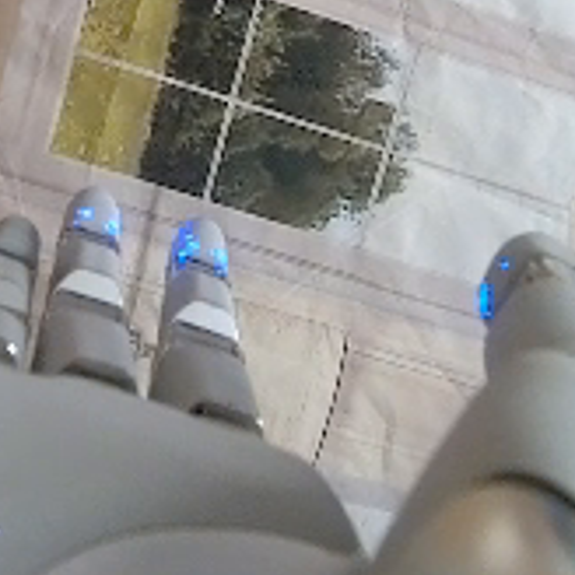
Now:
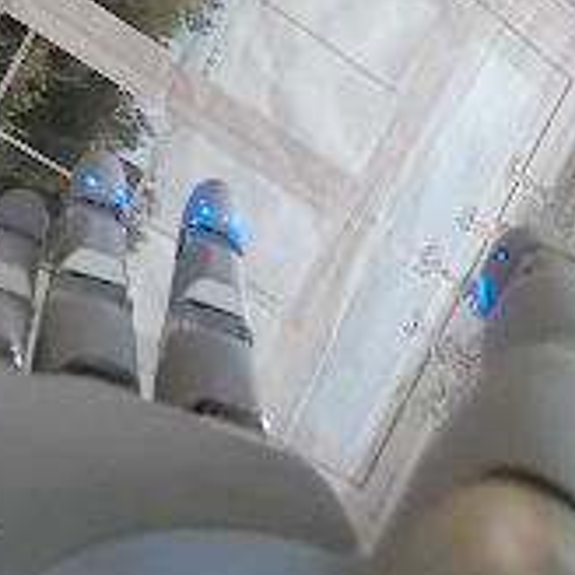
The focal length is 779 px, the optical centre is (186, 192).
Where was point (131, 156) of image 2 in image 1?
[380, 94]
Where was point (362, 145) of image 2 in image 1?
out of view
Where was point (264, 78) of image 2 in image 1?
out of view
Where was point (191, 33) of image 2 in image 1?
out of view
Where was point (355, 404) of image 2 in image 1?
out of view
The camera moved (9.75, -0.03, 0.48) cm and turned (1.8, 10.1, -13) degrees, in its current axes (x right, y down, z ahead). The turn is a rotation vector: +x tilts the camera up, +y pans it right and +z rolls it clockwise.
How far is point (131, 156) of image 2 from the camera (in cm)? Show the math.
In image 1: (380, 94)
Lens distortion: small, but non-square pixels can throw off triangulation
Estimated depth ≈ 62.9 cm
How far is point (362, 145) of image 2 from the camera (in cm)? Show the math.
In image 1: out of view, so can't triangulate
Estimated depth ≈ 66.8 cm
